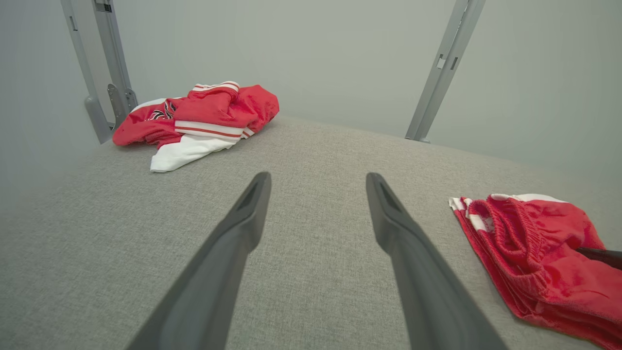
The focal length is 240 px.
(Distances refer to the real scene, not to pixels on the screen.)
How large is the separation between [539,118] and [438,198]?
0.71 meters

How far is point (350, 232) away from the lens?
0.24 m

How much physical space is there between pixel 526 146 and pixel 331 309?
3.040 feet

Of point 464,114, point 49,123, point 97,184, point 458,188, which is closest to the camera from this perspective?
point 97,184

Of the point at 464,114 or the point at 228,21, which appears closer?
the point at 228,21

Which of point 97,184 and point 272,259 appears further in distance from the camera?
point 97,184

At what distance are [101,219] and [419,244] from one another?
27.4 centimetres

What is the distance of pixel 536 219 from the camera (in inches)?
9.46

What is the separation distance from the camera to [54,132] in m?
0.59

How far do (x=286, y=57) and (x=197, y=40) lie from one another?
0.905ft

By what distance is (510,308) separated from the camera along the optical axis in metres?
0.19

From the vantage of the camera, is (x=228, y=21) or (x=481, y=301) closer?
(x=481, y=301)

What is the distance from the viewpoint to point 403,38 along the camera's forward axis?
642 millimetres

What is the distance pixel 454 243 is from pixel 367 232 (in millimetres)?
91

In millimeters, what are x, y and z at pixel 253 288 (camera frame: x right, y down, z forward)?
(-45, 95, 184)

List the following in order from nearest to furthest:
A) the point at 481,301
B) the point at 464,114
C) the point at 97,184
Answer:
1. the point at 481,301
2. the point at 97,184
3. the point at 464,114

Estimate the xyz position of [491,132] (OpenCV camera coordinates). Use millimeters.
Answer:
(585, -112, 756)

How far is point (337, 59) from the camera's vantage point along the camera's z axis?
2.263 ft

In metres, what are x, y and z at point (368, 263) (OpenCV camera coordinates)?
(0.052, 0.086, 0.213)

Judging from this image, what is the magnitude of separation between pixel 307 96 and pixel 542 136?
768 millimetres

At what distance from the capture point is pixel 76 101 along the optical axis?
63.0 cm

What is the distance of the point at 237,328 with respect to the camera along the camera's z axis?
163 mm

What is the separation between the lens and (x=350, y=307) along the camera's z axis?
182 mm
